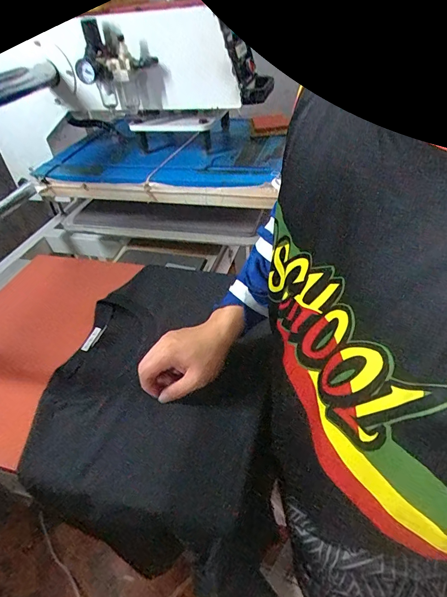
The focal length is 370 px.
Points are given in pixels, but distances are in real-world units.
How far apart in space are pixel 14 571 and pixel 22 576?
3.2 centimetres

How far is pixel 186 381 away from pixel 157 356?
5.0 cm

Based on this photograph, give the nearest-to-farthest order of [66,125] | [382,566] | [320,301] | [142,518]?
[320,301], [382,566], [142,518], [66,125]

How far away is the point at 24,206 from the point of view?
3.281ft

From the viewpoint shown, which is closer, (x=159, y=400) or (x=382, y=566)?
(x=382, y=566)

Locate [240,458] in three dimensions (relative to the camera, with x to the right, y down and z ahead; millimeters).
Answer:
(21, 197, 452)

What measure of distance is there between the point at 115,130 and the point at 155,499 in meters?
0.84

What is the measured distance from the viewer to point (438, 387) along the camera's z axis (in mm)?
169

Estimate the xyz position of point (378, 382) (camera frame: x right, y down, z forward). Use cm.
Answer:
(8.5, 4.6, 20.1)

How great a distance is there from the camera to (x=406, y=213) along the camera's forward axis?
182 mm

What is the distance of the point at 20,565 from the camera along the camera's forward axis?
44.60 inches

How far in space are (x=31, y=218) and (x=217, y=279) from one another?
58.4 centimetres

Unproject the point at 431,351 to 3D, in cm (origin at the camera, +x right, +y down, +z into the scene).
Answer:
(9.5, 2.4, 16.8)

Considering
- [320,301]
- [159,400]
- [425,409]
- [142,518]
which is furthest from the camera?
[159,400]

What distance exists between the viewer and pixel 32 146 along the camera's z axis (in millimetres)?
997

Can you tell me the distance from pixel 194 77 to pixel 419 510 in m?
0.76

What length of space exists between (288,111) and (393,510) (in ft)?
2.76

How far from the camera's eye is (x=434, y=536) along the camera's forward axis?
22.2cm

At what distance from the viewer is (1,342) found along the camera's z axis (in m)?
0.74

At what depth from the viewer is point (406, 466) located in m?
0.21

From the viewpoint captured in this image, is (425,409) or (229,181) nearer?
(425,409)

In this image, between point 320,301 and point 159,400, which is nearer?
point 320,301

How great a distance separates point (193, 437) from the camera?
459 millimetres
